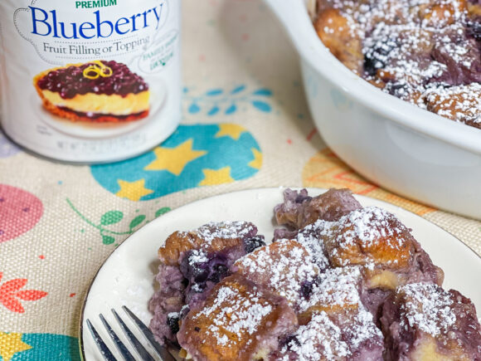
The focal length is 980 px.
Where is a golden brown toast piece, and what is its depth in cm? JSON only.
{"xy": [204, 240], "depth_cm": 39.7}
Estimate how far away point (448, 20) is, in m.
0.49
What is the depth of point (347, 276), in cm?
37.5
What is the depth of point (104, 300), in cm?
39.4
